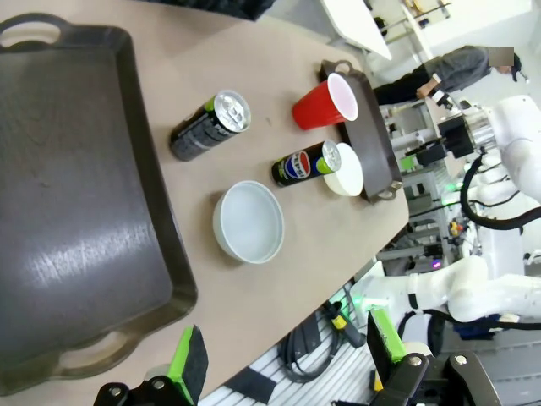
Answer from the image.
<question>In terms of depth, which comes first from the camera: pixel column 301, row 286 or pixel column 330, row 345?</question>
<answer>pixel column 301, row 286</answer>
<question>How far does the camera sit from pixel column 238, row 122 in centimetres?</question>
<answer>34.2</answer>
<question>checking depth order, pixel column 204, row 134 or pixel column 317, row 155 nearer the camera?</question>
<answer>pixel column 204, row 134</answer>
